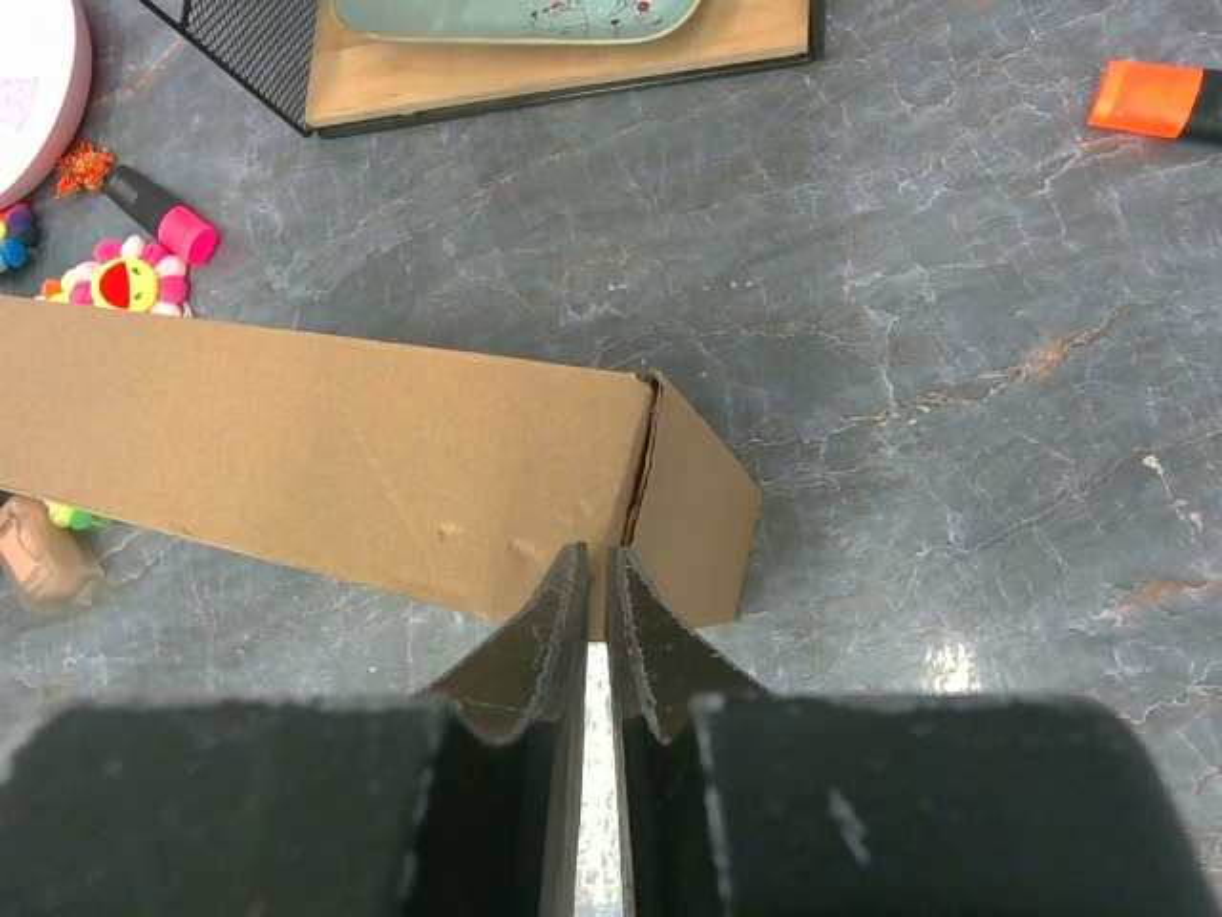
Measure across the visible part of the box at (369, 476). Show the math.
Actual size ~ 5.8 cm
Edge pixels: (357, 582), (386, 345)
Apparent size = sqrt((386 - 357)**2 + (582 - 345)**2) = 239 px
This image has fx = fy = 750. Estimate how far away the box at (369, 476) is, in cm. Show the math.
Distance from the camera = focal length * actual size / apparent size = 750 * 5.8 / 239 = 18.2 cm
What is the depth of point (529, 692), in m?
0.080
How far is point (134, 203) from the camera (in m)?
0.470
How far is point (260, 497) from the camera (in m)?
0.185
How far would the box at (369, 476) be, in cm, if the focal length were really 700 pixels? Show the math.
Distance from the camera = focal length * actual size / apparent size = 700 * 5.8 / 239 = 17.0 cm
